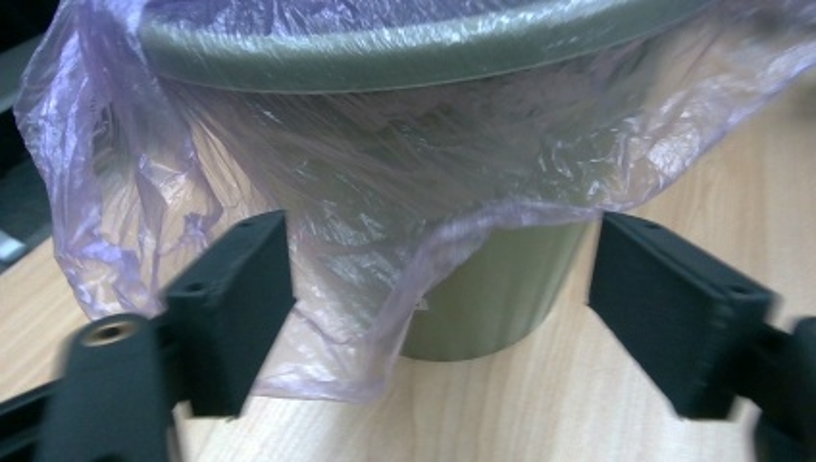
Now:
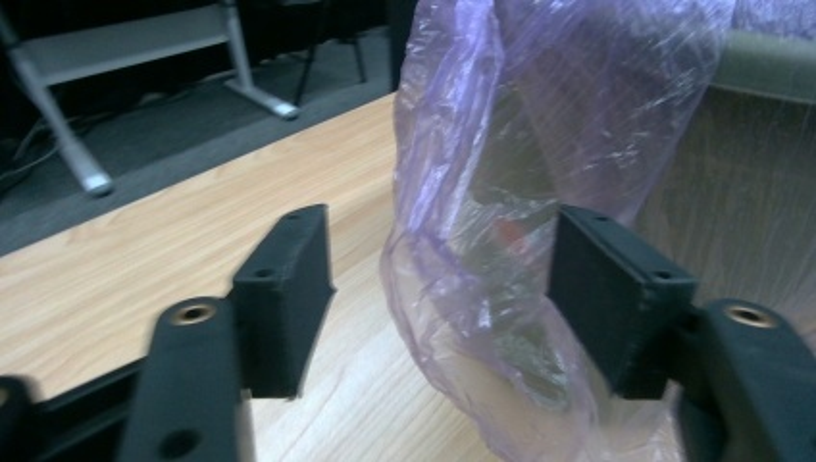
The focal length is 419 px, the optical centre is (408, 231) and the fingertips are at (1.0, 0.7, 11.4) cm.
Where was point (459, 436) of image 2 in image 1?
[345, 415]
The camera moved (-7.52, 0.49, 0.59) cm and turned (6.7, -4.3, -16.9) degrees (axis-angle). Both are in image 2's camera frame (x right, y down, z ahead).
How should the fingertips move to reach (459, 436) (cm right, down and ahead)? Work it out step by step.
Same point in image 1: (345, 415)
Lens distortion: small
Corrected for the turn = (345, 415) rotated by (-6.7, 4.3, 16.9) degrees = (314, 450)
Parallax in x = 314 - 459 = -145 px
Pixels from centre = 314 - 408 = -94 px
Depth = (focal length * move right - pixels from centre * move ahead) / parallax = (419 * (-7.52) - (-94) * 0.59) / (-145) = (-3150.88 - (-55.46)) / (-145) = -3095.42 / (-145) = 21.3 cm
Right of the camera = (x - centre x) * depth / focal length = (459 - 408) * 21.3 / 419 = 2.6 cm
Down from the camera = (y - centre y) * depth / focal length = (436 - 231) * 21.3 / 419 = 10.4 cm
Offset = (right, down, depth) - fingertips = (2.6, 10.4, 21.3) - (1.0, 0.7, 11.4) = (1.6, 9.7, 9.9) cm
If I closed now, would that point be between the fingertips? no
